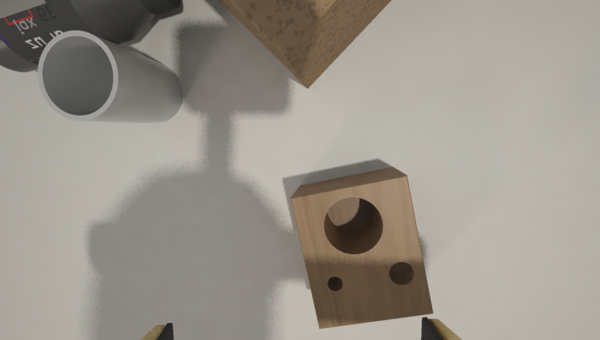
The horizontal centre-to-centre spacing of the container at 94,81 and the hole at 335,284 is 0.15 m.
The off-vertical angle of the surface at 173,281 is 90 degrees.
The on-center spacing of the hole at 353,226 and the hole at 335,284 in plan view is 0.03 m.
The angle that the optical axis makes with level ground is 81 degrees.
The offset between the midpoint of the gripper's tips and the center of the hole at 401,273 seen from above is 0.05 m.
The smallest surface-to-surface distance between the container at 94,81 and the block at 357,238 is 0.09 m.
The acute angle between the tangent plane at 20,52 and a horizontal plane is 58 degrees.
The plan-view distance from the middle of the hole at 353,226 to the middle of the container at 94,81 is 0.14 m.
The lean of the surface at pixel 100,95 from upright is 1 degree.
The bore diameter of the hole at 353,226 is 0.03 m.
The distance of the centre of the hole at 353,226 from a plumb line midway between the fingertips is 0.05 m.
